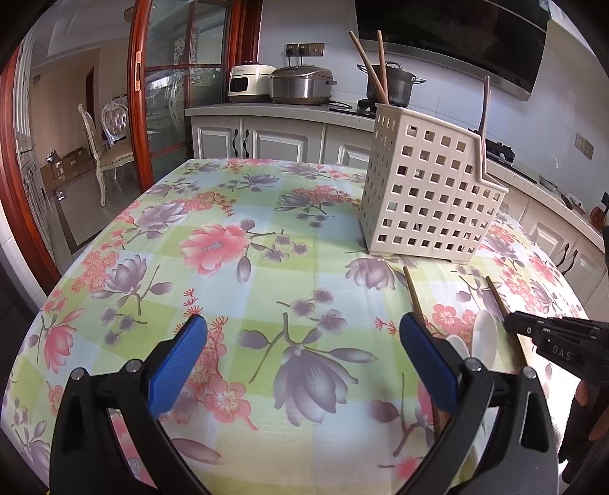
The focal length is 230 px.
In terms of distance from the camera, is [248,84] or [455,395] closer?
[455,395]

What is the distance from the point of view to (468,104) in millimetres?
796

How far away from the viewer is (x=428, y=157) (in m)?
0.17

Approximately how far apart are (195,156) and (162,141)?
257mm

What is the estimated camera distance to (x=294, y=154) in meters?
0.85

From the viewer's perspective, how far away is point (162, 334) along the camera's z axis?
0.482 feet

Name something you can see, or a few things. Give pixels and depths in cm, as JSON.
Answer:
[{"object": "pot", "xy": [392, 83], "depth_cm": 69.8}, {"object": "chopsticks", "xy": [412, 293], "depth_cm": 19.9}, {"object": "chair", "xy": [117, 155], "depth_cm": 161.0}]

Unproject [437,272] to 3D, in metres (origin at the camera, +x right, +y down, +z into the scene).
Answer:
(0.147, 0.024, 0.228)

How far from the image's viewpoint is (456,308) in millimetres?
189

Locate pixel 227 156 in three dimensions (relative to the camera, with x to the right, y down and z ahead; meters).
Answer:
(-0.363, -0.451, 1.018)

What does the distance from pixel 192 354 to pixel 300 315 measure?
0.10 m

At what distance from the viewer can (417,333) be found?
9.2 cm

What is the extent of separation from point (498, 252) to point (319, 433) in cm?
36.1

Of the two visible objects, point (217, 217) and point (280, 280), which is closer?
point (280, 280)

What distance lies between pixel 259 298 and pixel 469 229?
226 millimetres

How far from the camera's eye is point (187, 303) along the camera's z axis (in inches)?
6.83

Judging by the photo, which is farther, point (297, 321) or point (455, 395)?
point (297, 321)

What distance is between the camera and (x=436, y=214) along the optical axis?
0.20 m
